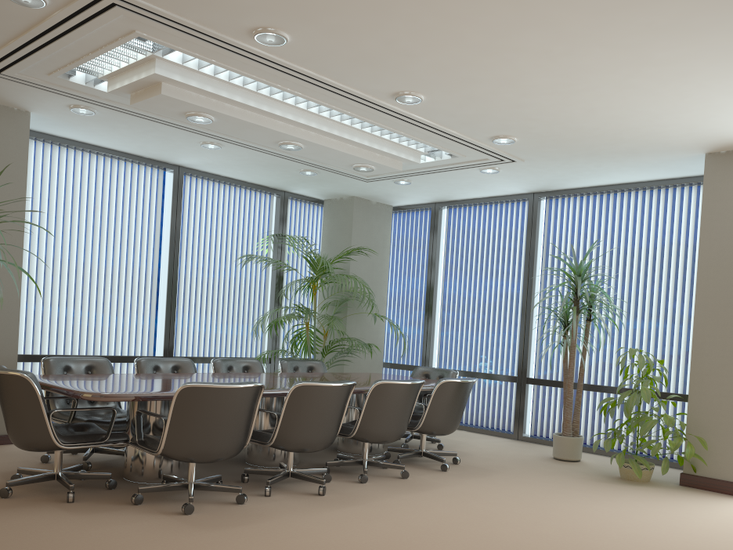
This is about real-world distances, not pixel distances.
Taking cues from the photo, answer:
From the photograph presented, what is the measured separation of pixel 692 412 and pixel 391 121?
3.76 meters

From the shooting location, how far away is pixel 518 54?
14.7 feet

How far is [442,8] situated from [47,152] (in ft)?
16.5

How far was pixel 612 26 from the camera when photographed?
4026mm

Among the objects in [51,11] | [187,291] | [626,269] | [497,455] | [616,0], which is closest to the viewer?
[616,0]

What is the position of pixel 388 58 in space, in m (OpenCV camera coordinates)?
(0.14, -1.41, 4.69)

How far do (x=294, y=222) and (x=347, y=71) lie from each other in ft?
16.2

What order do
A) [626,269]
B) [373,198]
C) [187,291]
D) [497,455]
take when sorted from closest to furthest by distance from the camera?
[497,455] < [626,269] < [187,291] < [373,198]

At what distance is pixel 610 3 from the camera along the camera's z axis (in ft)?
12.4

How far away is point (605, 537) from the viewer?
4.35 meters

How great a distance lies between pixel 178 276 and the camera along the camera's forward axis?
27.7ft

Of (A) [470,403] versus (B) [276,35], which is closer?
(B) [276,35]

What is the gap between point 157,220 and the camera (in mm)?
8195

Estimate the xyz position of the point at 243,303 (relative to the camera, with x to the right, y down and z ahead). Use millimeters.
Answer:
(-1629, 382, 9129)

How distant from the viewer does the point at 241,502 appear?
461 cm

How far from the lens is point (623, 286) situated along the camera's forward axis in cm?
782

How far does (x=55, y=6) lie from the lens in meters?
4.24

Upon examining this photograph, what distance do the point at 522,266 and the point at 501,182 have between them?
1167 millimetres

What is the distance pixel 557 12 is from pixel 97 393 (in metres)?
3.54

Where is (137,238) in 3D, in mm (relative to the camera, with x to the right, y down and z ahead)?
(-2633, -412, 8013)

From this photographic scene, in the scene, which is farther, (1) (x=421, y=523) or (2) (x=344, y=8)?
(1) (x=421, y=523)

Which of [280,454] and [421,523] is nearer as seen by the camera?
[421,523]

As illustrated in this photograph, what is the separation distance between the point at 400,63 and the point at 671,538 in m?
3.63
